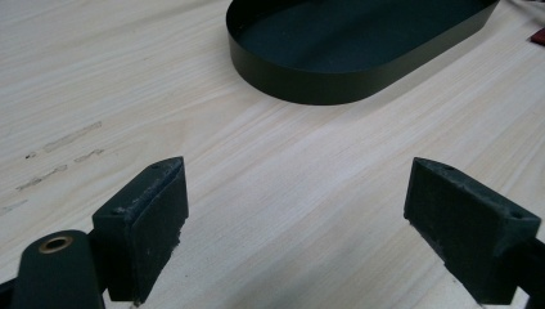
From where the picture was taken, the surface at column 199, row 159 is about 18.6 centimeters away.
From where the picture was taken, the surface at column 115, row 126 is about 20.4 centimeters away.
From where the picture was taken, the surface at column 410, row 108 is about 21.1 centimeters away.
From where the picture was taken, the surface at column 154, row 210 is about 7.4 centimeters away.
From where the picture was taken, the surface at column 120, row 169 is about 18.2 centimeters away.
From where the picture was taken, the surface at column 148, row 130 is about 20.1 centimeters away.
